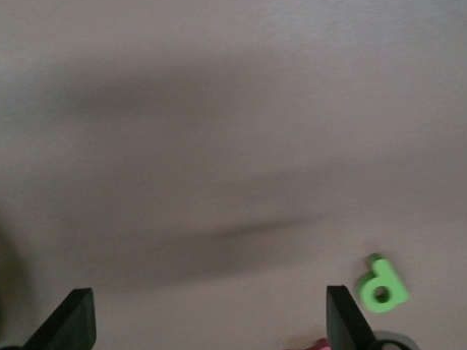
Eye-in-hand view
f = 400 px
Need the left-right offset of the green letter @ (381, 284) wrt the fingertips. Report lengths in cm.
Probably 9 centimetres to the right.
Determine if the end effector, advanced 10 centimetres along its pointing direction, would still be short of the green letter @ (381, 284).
no
